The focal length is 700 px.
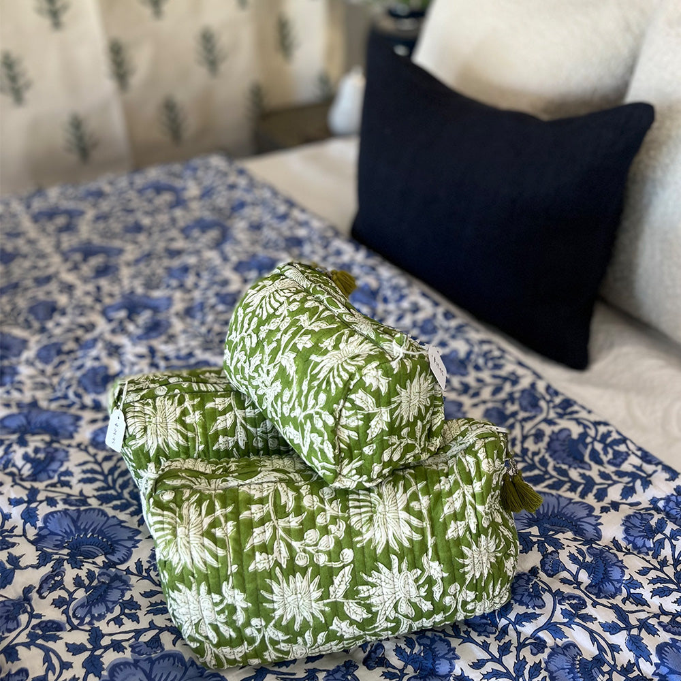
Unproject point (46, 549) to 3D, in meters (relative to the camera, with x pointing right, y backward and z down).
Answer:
(-0.31, -0.74, 0.22)

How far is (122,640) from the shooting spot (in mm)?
643

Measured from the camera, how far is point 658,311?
3.33ft

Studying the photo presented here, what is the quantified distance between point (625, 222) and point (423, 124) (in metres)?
0.34

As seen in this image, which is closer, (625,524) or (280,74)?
(625,524)

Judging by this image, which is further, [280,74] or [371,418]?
[280,74]

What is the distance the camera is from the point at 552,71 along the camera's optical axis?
1134 millimetres

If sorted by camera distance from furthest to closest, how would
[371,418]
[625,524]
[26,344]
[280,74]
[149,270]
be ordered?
[280,74] > [149,270] > [26,344] > [625,524] > [371,418]

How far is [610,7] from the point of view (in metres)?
1.07

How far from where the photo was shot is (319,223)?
1.33m

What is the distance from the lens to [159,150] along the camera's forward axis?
7.30 ft

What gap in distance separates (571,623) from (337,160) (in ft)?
4.19

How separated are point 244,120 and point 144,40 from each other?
1.38ft

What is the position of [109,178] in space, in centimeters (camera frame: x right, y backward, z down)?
(-53, -160, -37)

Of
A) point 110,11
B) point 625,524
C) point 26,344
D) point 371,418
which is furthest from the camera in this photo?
point 110,11

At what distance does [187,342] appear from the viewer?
1.07 m

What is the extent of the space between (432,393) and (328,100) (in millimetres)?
1974

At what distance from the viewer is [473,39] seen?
4.20 feet

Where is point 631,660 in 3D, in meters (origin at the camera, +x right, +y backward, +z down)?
(0.26, -0.62, 0.29)

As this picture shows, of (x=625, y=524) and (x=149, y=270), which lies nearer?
(x=625, y=524)

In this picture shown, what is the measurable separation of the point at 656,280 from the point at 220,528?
731 mm

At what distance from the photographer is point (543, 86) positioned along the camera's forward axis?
1150 mm

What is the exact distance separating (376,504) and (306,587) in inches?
3.6
